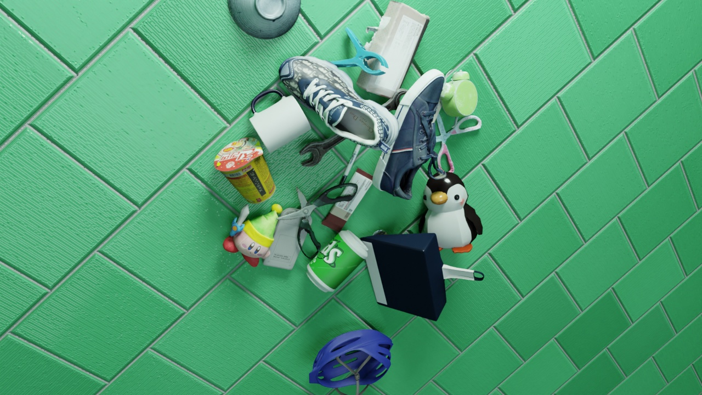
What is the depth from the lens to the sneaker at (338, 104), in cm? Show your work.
Edge pixels: (287, 58), (390, 149)
Physical size parallel to the image plane ≈ 26.2 cm
Size in the image = √((390 - 287)² + (149 - 58)²) = 137 px
Focal length ≈ 500 px
Distance = focal length · physical size / size in the image = 500 · 26.2 / 137 = 95.6 cm
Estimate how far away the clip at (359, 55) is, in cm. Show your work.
Edge pixels: (346, 27), (384, 73)
Physical size parallel to the image plane ≈ 11.7 cm
Size in the image = √((384 - 346)² + (73 - 27)²) = 60 px
Distance = focal length · physical size / size in the image = 500 · 11.7 / 60 = 97.5 cm
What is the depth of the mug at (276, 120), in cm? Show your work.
Edge pixels: (261, 91), (291, 141)
Physical size parallel to the image plane ≈ 11.6 cm
Size in the image = √((291 - 261)² + (141 - 91)²) = 58 px
Distance = focal length · physical size / size in the image = 500 · 11.6 / 58 = 100.0 cm
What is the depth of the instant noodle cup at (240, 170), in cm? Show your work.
Edge pixels: (233, 141), (256, 203)
Physical size parallel to the image plane ≈ 13.5 cm
Size in the image = √((256 - 233)² + (203 - 141)²) = 66 px
Distance = focal length · physical size / size in the image = 500 · 13.5 / 66 = 102.3 cm
